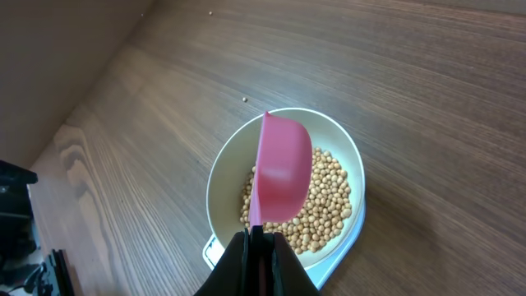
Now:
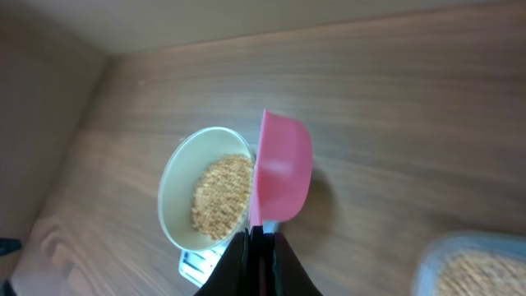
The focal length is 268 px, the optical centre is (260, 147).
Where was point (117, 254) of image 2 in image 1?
[134, 198]
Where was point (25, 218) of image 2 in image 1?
[51, 119]
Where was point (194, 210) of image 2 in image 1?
[244, 198]
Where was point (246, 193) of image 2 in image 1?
[324, 206]
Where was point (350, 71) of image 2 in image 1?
[521, 89]
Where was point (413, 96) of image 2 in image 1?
out of view
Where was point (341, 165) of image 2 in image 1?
[463, 216]
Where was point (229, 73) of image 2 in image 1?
[327, 35]
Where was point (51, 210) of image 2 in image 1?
[78, 120]
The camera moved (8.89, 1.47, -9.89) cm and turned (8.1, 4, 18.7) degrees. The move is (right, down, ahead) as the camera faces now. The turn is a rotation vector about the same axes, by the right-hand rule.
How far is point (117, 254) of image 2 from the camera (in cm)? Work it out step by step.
Same point in image 1: (134, 198)
Lens distortion: small
With the camera's turn undone = (134, 198) rotated by (-8.1, -4, -18.7) degrees = (135, 285)
Parallax in y = 285 − 254 = 31 px
Pixels from centre = 285 − 147 = 138 px
Depth = (focal length × move down − pixels from centre × move ahead) / parallax = (268 × 1.47 − 138 × (-9.89)) / 31 = (393.96 − (-1364.82)) / 31 = 1758.78 / 31 = 56.7 cm
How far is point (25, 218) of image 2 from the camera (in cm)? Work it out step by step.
Same point in image 1: (51, 119)
Lens distortion: small
With the camera's turn undone = (51, 119) rotated by (-8.1, -4, -18.7) degrees = (25, 233)
Parallax in y = 233 − 218 = 15 px
Pixels from centre = 233 − 147 = 86 px
Depth = (focal length × move down − pixels from centre × move ahead) / parallax = (268 × 1.47 − 86 × (-9.89)) / 15 = (393.96 − (-850.54)) / 15 = 1244.5 / 15 = 83.0 cm
